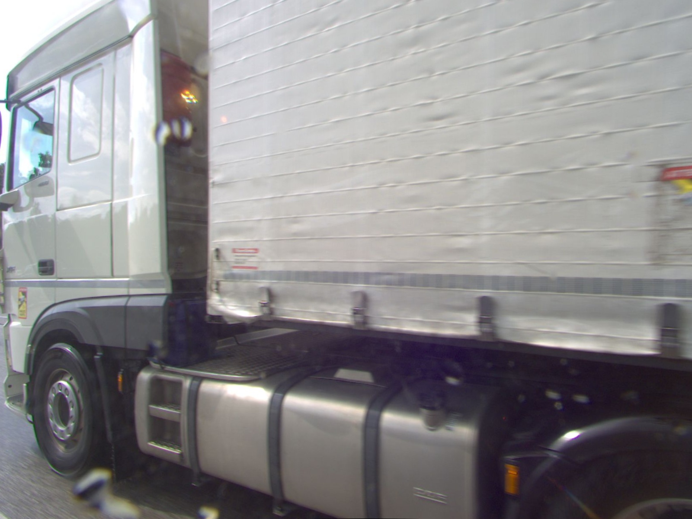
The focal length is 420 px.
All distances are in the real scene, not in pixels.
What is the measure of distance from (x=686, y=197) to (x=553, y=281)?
40cm

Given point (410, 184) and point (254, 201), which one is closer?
point (410, 184)

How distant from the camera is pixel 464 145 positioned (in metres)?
1.48

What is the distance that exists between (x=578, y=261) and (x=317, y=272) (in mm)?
1077

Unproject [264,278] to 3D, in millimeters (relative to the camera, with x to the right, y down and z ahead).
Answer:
(-385, 88, 2028)

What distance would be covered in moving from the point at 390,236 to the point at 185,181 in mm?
1410

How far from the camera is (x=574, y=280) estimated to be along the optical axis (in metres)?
1.45

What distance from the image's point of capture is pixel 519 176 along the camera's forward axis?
55.6 inches

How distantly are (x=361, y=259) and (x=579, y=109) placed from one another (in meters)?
0.89

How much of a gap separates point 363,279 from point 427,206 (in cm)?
53

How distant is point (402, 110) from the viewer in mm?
1612

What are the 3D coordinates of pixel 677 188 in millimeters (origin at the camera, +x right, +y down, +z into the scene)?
(908, -187, 1131)

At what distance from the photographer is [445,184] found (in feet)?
4.99

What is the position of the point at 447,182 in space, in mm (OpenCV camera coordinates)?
(367, -267, 1520)

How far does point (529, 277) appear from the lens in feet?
4.67

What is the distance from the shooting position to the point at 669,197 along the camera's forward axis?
1130 mm

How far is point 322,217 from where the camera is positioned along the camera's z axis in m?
1.92

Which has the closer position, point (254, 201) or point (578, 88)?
point (578, 88)

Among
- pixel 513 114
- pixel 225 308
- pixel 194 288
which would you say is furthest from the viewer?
pixel 225 308

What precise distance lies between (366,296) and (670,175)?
104cm

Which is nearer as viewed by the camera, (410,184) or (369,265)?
(410,184)

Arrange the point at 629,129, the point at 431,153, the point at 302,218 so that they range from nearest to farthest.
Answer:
the point at 629,129
the point at 431,153
the point at 302,218

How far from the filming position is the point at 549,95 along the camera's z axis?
133cm
